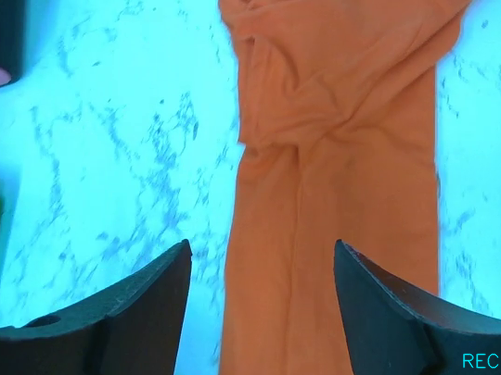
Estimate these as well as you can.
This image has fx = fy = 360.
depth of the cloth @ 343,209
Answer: About 32.6 cm.
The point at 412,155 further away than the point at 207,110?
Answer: No.
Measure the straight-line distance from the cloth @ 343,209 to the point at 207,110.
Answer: About 18.8 cm.
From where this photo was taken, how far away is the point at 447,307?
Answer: About 8.0 cm.
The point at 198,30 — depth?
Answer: About 43.7 cm.
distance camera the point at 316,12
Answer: About 35.7 cm.
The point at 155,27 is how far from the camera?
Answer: About 46.2 cm.
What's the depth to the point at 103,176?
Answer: About 44.2 cm.
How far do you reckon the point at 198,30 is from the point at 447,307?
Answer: About 43.0 cm.
